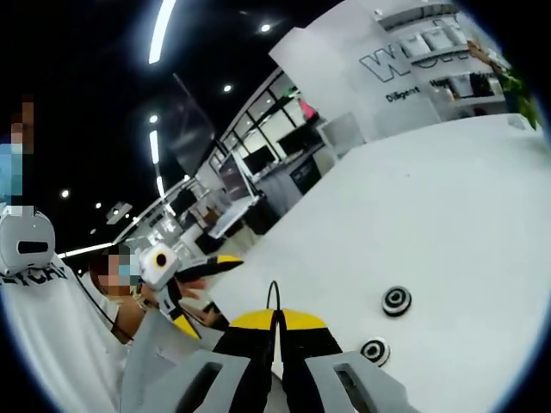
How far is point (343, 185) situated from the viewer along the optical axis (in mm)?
668

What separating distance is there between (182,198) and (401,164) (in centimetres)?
371.9

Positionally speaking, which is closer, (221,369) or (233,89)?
(221,369)

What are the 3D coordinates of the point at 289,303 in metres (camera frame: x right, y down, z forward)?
(0.024, 0.163, 0.330)

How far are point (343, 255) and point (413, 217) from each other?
0.17 metres

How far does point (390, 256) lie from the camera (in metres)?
0.27

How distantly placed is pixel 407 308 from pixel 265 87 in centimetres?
399.5

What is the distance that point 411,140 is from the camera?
61.6 cm

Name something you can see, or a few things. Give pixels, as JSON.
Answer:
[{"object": "ring", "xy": [271, 297]}]

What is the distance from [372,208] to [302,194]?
1.93 meters

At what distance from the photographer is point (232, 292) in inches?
18.86

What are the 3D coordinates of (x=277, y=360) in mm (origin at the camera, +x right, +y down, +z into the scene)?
(0, 222, 224)

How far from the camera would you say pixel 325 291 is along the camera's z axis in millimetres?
303

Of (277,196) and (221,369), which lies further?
(277,196)

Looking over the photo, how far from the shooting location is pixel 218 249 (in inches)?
155.59

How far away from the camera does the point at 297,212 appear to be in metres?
0.71

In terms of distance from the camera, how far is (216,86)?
255.5 centimetres

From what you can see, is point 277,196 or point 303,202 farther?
point 277,196
